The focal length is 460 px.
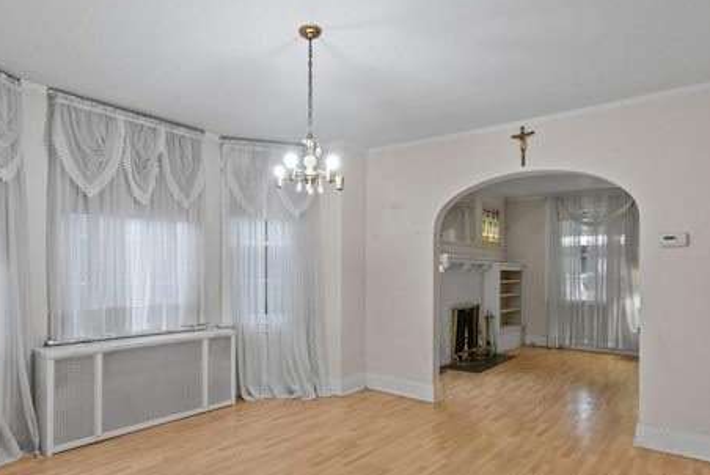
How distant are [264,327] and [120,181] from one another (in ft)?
7.13

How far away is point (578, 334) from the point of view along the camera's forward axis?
342 inches

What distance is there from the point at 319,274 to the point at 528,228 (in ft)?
18.4

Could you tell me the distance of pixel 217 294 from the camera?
16.7 feet

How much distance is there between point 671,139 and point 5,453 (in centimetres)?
587

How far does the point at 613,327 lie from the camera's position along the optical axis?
328 inches

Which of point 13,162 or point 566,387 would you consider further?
point 566,387

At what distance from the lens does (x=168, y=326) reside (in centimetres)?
456

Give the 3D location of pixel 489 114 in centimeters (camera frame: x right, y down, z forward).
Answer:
(128, -117, 461)

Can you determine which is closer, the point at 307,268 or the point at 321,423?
the point at 321,423

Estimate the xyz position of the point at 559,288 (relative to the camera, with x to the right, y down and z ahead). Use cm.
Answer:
(387, 99, 897)

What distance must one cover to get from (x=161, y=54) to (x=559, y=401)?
5.21 metres

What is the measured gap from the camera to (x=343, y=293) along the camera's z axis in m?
5.51

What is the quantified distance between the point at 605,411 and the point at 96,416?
16.4 feet

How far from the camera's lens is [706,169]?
391cm

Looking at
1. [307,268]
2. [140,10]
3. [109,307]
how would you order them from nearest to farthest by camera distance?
[140,10], [109,307], [307,268]

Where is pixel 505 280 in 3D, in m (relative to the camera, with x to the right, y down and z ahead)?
(2.84, 0.85, 8.95)

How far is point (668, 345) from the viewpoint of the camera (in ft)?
13.0

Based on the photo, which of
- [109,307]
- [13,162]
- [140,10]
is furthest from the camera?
[109,307]

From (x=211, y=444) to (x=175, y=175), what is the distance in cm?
263

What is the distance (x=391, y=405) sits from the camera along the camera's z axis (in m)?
5.00

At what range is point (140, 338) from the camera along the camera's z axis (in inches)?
165

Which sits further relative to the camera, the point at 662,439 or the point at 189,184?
the point at 189,184
